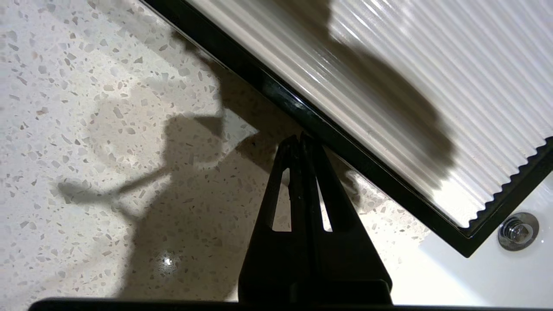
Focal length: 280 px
lens-to-point 432,84 distance - 0.106 m
point 347,134 distance to camera - 0.106 m
nearer to lens (point 212,286 / point 388,188) - point 388,188
